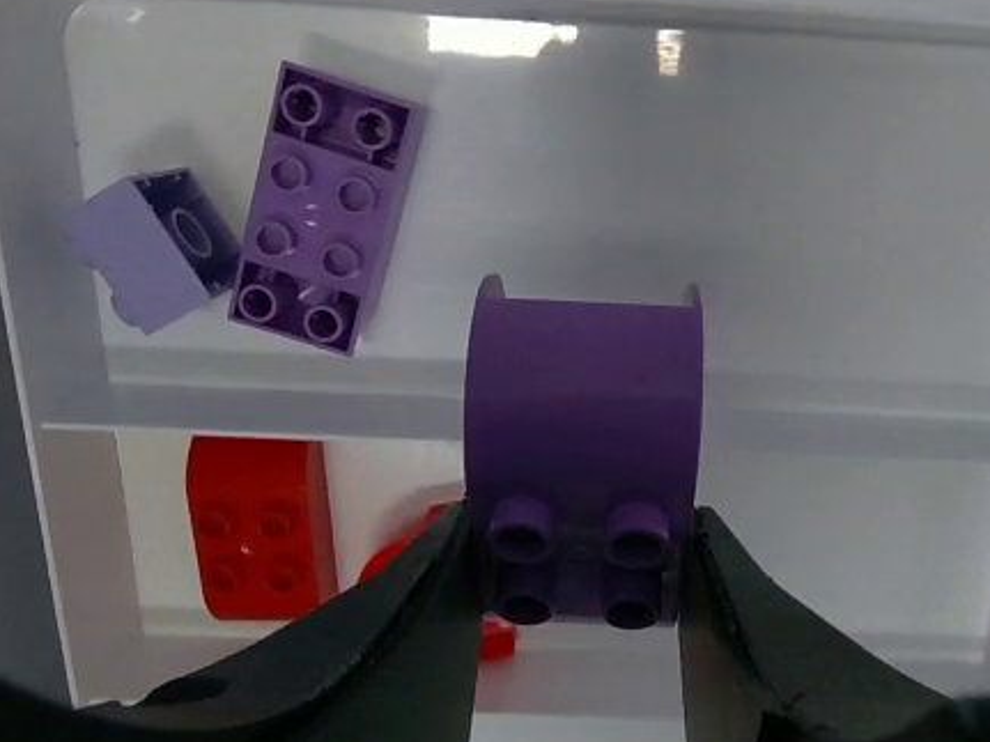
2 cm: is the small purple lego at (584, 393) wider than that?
yes

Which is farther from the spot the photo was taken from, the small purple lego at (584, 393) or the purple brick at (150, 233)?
the purple brick

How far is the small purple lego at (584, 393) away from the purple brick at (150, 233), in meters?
roughly 0.134 m

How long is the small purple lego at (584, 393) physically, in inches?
roughly 1.9 in

